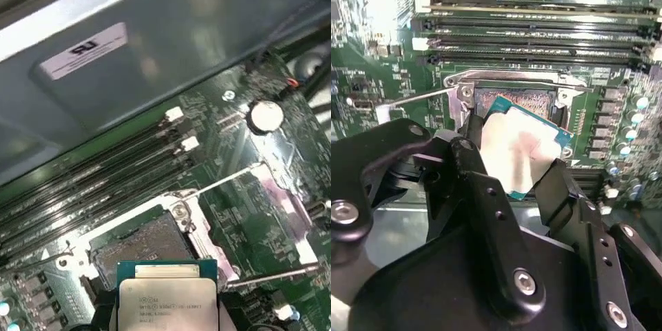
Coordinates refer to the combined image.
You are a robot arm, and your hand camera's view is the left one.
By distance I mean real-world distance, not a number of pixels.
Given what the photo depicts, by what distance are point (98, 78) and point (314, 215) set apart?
0.510 ft

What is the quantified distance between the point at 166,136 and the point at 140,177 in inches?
1.25

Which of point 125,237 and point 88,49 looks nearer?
point 88,49

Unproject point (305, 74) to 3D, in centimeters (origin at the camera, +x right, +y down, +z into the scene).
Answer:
(9.9, -6.5, 24.9)

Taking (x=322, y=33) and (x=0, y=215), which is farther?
(x=322, y=33)

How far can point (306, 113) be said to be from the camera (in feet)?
0.762

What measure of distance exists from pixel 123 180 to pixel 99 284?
0.226 ft

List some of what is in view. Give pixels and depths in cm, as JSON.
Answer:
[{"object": "cpu", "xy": [168, 321], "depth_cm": 14.3}]

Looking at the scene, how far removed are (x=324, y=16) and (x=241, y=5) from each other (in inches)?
4.66

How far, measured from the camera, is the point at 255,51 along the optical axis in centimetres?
22.9

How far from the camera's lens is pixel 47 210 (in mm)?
220

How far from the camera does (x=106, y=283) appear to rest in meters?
0.216

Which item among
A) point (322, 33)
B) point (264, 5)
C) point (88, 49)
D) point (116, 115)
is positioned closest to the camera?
point (88, 49)

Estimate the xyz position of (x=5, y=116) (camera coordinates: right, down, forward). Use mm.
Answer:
(-63, -19, 132)

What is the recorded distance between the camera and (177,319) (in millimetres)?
143

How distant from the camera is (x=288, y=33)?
231 millimetres

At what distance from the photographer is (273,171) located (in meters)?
0.229

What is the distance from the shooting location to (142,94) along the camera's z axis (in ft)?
0.657
